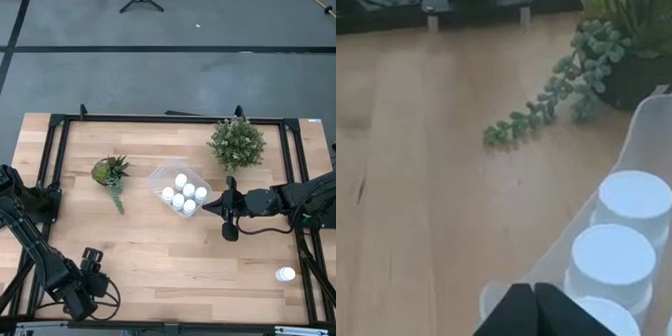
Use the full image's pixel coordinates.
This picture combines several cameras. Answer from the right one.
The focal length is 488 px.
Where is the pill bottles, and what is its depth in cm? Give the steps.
Location: (635, 202)
Edge pixels: (597, 189), (669, 219)
Size in the image = sqrt((669 - 597)^2 + (219 - 189)^2) = 78 px
Actual size ≈ 3.7 cm
Depth = focal length * actual size / size in the image = 488 * 3.7 / 78 = 23.1 cm
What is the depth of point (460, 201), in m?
0.350
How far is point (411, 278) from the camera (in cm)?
30.2
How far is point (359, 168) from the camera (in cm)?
38.4
